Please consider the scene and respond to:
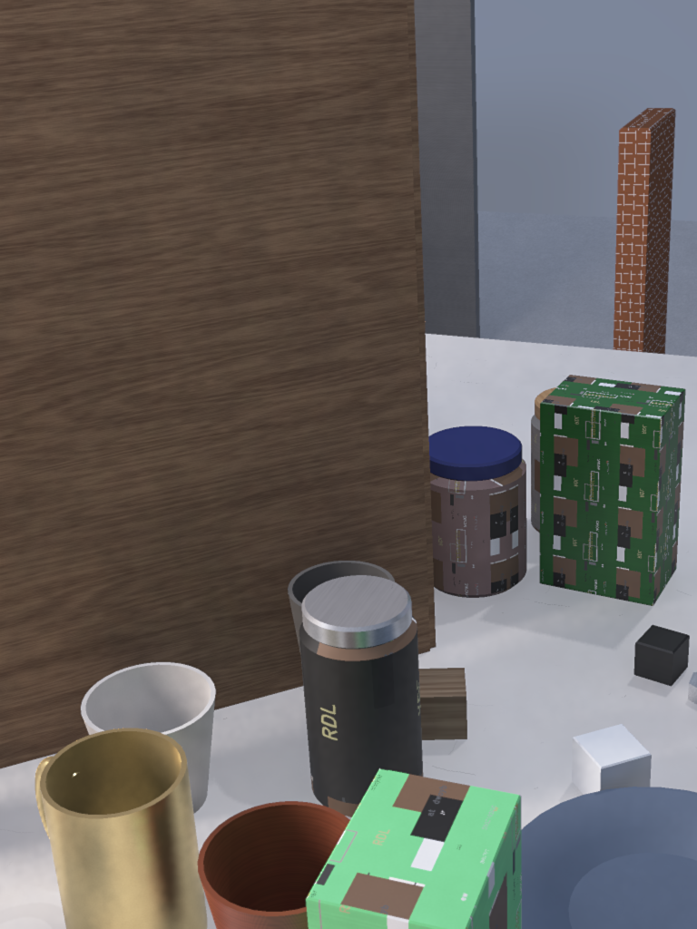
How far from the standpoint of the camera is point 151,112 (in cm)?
77.9

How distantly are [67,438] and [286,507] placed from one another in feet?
0.533

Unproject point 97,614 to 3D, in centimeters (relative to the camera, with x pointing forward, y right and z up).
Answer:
(88.6, -16.9, -10.1)

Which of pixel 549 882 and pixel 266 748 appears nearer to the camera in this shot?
pixel 549 882

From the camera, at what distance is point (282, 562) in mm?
927

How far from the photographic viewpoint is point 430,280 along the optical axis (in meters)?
3.844

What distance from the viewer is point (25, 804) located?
863mm

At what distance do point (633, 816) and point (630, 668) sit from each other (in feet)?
0.611

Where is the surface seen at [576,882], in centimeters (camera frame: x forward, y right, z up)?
(76.3, 13.2, -24.2)

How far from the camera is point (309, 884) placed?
720mm

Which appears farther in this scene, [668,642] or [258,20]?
[668,642]

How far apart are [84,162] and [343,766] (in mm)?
395

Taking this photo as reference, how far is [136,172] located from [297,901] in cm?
43.1

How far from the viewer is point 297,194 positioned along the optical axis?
83.2 centimetres

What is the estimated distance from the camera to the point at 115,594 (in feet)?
2.905

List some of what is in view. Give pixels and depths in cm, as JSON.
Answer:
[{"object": "cube", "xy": [662, 655], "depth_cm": 93.8}]

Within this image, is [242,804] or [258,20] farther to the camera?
[242,804]

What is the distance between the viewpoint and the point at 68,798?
735mm
